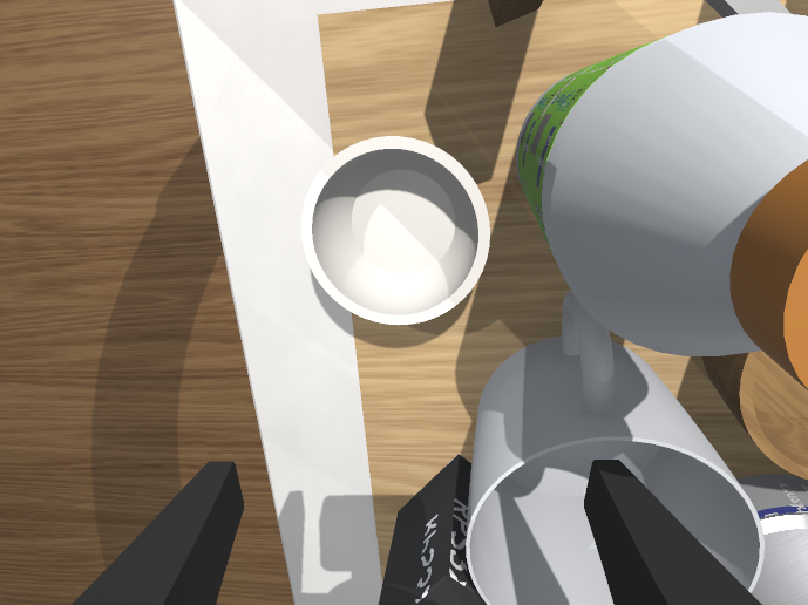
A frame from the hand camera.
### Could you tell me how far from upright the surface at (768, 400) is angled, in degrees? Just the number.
90

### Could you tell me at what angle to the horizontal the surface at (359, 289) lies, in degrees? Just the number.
71

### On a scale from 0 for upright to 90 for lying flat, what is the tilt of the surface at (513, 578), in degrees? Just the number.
1

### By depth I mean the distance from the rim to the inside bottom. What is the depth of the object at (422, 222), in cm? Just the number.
2.5

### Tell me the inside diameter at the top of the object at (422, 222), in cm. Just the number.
6.5

